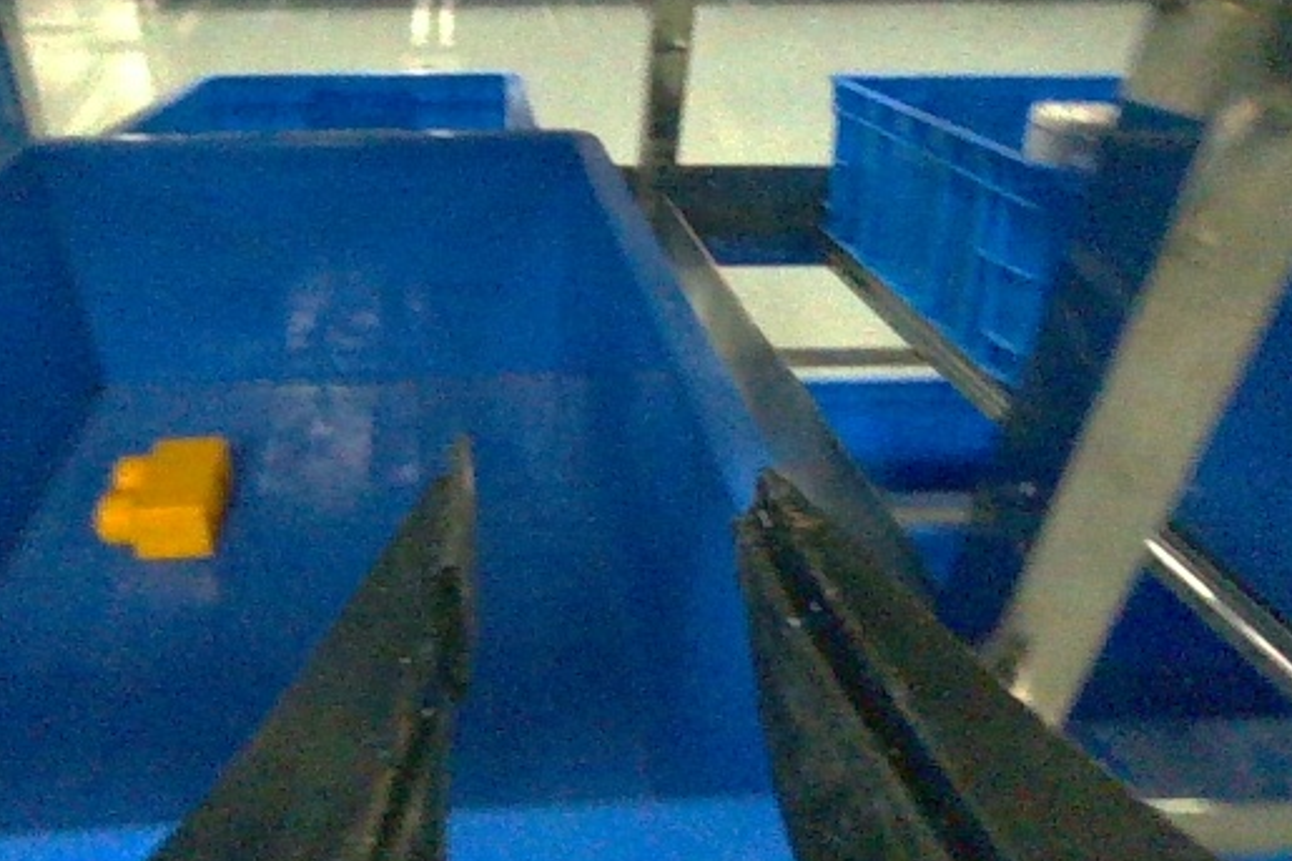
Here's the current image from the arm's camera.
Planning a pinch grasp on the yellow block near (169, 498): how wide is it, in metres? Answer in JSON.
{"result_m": 0.063}

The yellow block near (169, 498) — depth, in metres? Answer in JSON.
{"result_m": 0.512}

